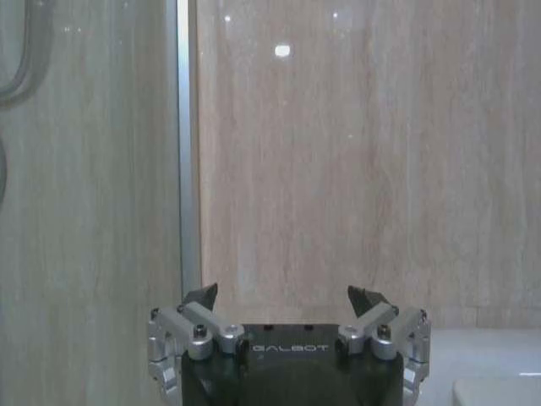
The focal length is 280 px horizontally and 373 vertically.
Q1. So how far away from us is the spot at [255, 250] in this picture? A rough figure will do.
A1. ~0.50 m.

Q2. Who's closer to the camera, the spot at [64, 271] or the spot at [286, 277]?
A2. The spot at [286, 277].

Q3. What's the 3D distance the spot at [428, 233] to the spot at [255, 250]? A rough figure will do.
A3. ~0.34 m.

